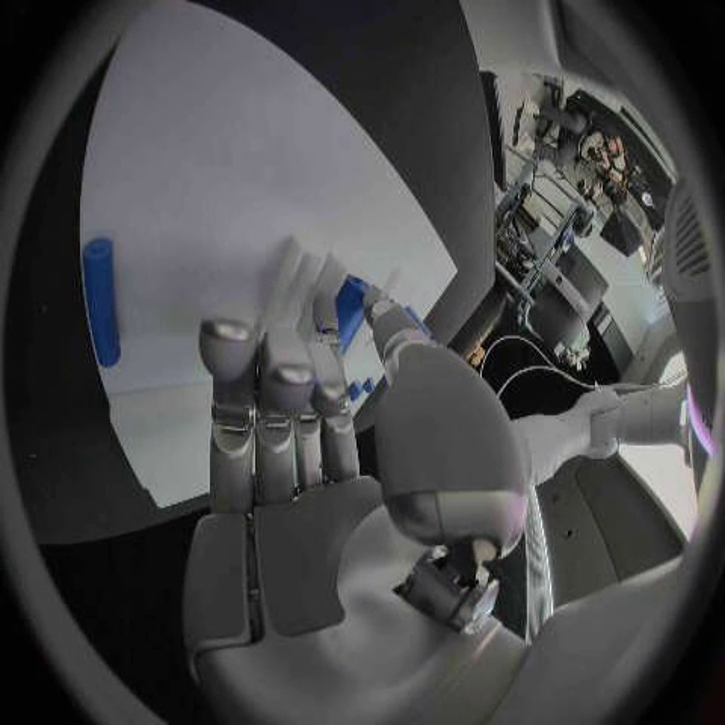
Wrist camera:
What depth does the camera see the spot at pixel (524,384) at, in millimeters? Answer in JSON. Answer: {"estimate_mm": 2170}
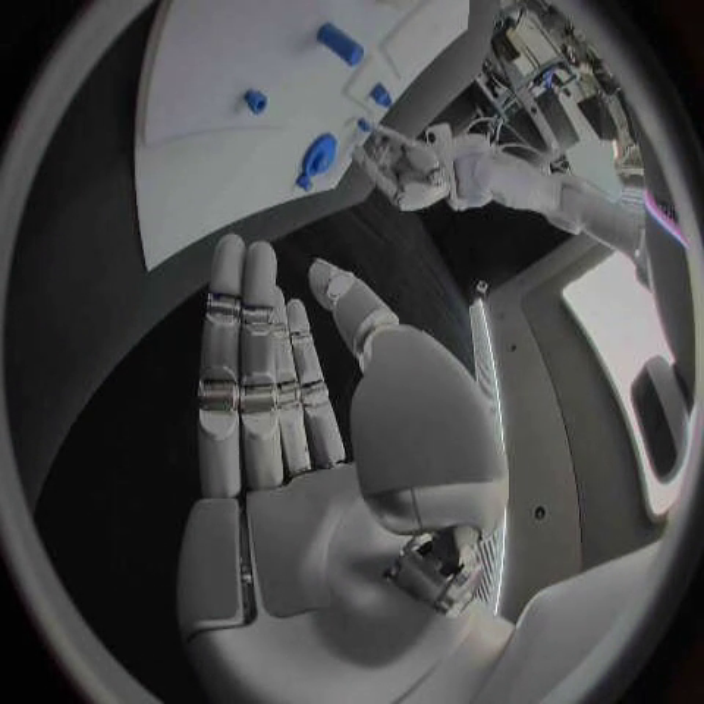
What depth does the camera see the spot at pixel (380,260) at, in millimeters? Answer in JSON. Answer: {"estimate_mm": 1272}
